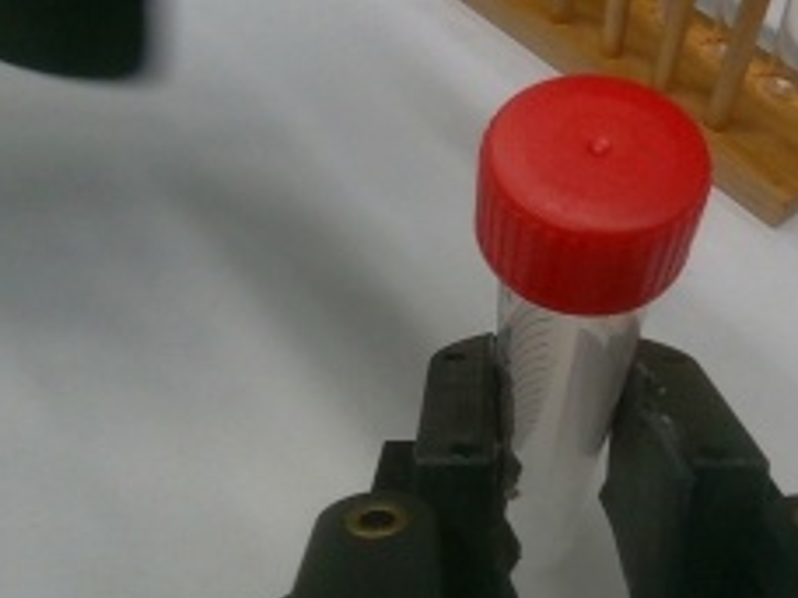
The width across the red cap at <593, 159> works out to 0.018 m.
In this image, the depth of the red cap at <593, 159> is roughly 0.059 m.
